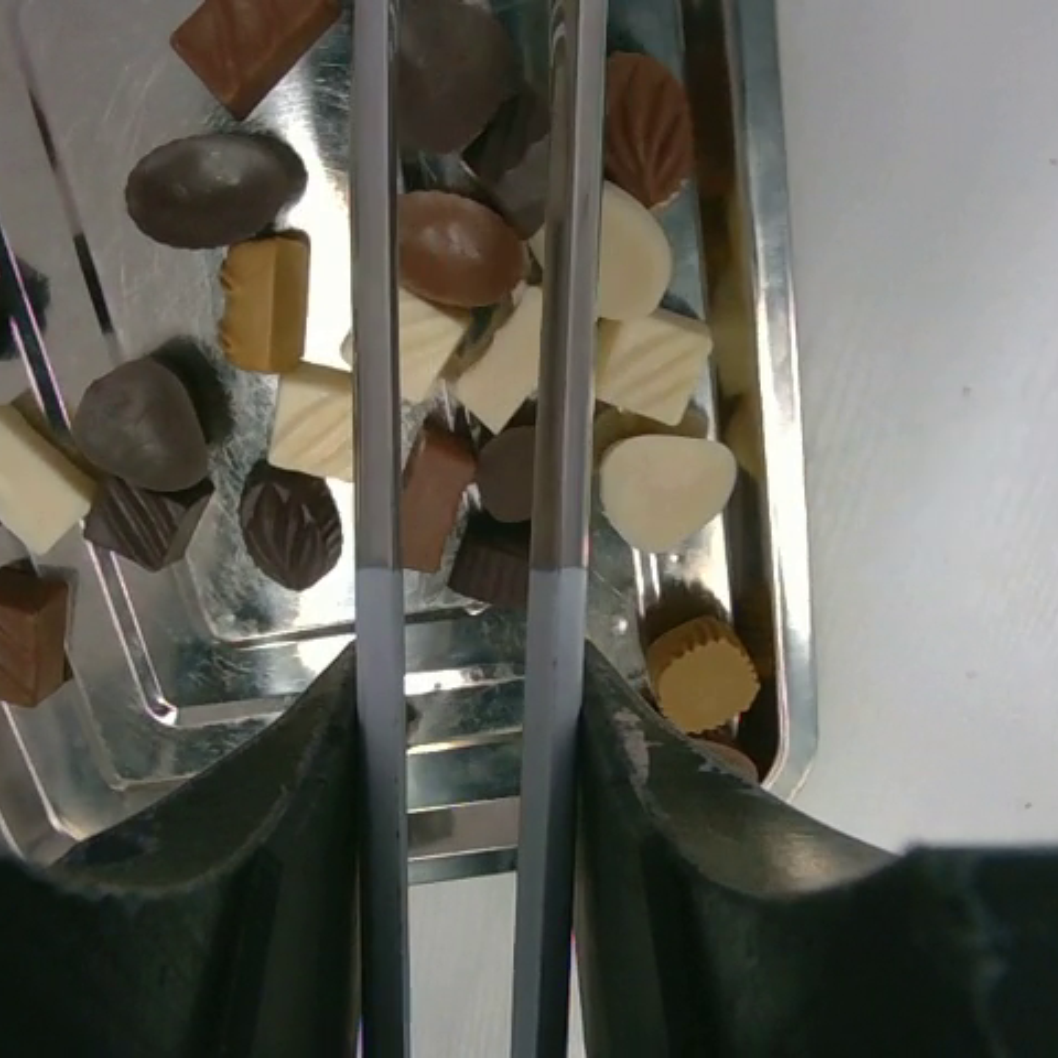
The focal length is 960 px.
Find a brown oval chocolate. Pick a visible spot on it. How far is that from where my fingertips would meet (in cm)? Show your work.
Where the fingertips would meet: pixel (472, 651), depth ≈ 14.9 cm
Brown oval chocolate: pixel (457, 245), depth ≈ 21.8 cm
Ahead = object depth − fingertip depth = 21.8 − 14.9 = 6.9 cm
Right of the fingertips ≈ -0.4 cm
Down from the fingertips ≈ -8.4 cm
Straight-line distance = √(ahead² + right² + down²) = √(6.9² + (-0.4)² + (-8.4)²) = 10.9 cm
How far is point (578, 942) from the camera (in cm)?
12.0
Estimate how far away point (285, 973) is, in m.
0.069
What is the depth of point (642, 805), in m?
0.082
